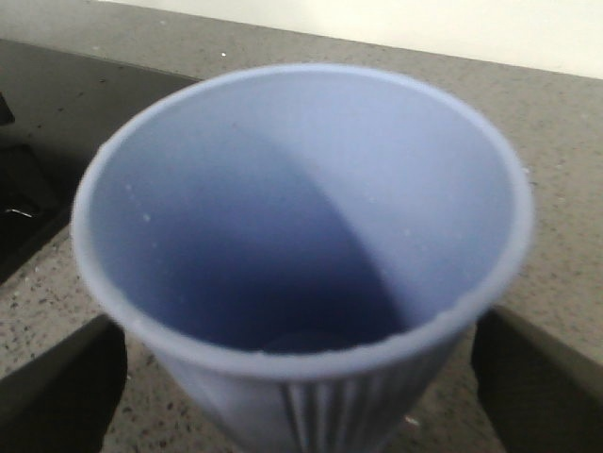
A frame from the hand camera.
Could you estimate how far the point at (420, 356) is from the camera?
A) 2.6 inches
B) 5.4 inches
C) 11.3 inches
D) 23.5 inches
A
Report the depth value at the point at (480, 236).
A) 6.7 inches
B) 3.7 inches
B
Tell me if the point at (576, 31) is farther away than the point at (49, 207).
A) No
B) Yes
B
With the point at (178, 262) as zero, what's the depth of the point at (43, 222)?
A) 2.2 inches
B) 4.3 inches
B
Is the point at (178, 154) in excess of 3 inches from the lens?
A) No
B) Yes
B
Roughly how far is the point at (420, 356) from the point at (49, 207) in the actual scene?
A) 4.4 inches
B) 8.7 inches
B
